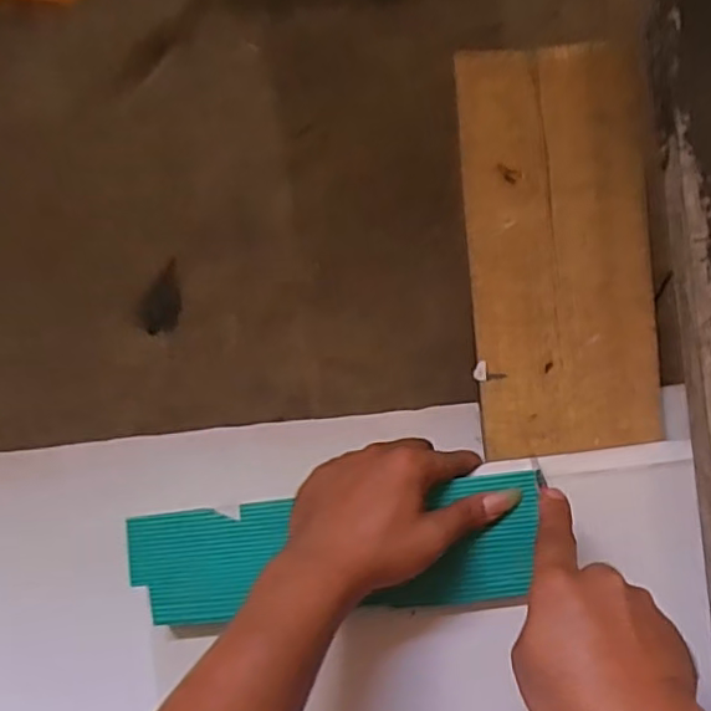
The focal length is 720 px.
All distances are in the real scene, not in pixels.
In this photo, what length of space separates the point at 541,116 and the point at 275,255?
238 mm

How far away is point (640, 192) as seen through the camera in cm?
50.3

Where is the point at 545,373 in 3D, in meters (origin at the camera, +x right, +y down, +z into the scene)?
(0.136, 0.014, 0.501)

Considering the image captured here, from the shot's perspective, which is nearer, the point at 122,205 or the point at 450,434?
the point at 450,434

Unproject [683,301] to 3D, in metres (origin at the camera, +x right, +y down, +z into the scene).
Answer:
(0.221, -0.035, 0.472)

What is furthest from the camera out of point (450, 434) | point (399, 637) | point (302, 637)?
point (450, 434)

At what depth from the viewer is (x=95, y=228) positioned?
658 mm

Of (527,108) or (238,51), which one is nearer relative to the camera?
(527,108)

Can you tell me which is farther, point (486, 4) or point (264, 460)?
point (486, 4)

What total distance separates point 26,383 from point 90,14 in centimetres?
30.9

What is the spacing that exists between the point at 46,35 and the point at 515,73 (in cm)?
39.7

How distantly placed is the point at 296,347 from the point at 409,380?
9.6 centimetres

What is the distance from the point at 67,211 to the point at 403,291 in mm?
286

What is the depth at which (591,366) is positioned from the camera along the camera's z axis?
0.496 m

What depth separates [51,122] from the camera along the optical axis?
0.671m

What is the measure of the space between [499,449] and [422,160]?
261 mm

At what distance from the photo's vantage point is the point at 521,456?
49.1 centimetres

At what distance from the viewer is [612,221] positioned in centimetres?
50.7

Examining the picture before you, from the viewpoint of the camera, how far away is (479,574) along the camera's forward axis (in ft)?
1.555

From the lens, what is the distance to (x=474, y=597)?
47.4 cm

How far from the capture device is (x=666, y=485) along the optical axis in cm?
46.7

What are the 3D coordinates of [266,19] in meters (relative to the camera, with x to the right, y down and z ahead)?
(-0.065, -0.267, 0.660)

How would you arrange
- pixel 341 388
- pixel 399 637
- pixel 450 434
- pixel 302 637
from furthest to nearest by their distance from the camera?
pixel 341 388, pixel 450 434, pixel 399 637, pixel 302 637
